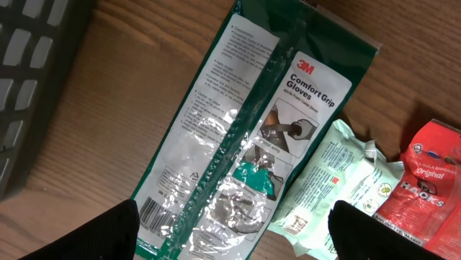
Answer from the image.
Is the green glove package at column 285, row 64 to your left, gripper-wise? No.
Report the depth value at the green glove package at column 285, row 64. Roughly 211 mm.
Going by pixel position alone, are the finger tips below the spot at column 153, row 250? No.
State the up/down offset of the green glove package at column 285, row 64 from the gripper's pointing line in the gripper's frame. 32 mm up.
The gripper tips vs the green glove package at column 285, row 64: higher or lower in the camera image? Lower.
